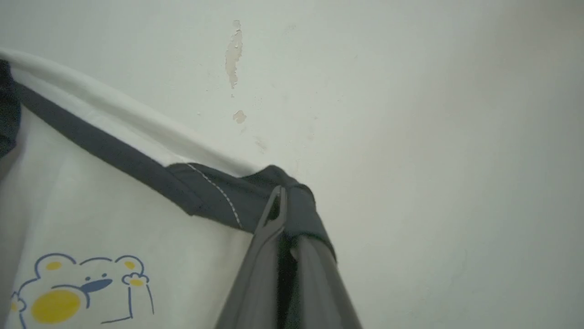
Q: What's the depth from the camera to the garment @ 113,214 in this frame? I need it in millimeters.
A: 185
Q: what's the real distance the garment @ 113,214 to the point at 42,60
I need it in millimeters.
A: 138
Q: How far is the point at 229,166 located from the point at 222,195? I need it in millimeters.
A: 28
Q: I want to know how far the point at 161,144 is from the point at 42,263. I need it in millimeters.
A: 133
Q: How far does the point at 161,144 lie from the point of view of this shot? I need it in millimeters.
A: 198
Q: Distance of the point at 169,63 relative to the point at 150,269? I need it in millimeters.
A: 182
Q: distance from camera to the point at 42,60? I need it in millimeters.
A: 170
